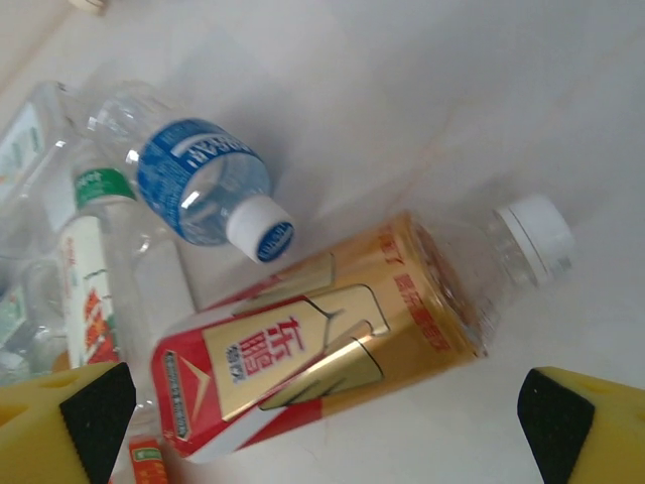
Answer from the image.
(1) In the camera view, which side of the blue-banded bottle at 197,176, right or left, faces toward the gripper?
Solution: right
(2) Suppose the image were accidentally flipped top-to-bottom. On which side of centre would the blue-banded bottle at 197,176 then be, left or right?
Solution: left
